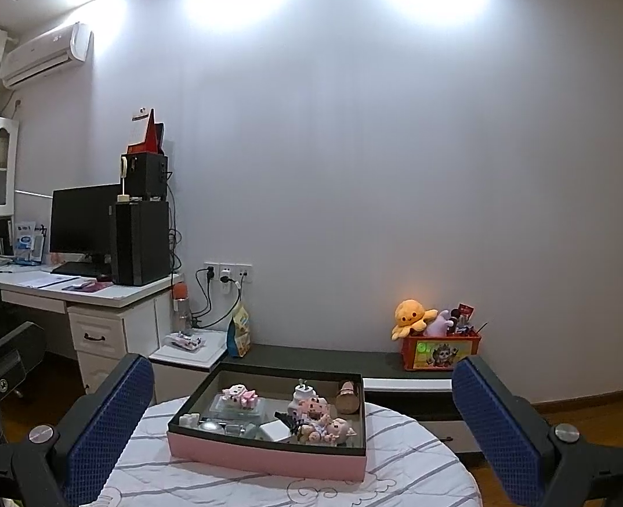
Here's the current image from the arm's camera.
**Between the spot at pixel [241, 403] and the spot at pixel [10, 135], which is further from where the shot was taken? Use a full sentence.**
Ranking the spot at pixel [10, 135] and the spot at pixel [241, 403] by depth, the farther comes out as the spot at pixel [10, 135].

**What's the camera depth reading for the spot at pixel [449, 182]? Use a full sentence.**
In camera coordinates, the spot at pixel [449, 182] has a depth of 1.49 m.

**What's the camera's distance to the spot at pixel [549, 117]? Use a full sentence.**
The distance from the camera to the spot at pixel [549, 117] is 1.39 m.

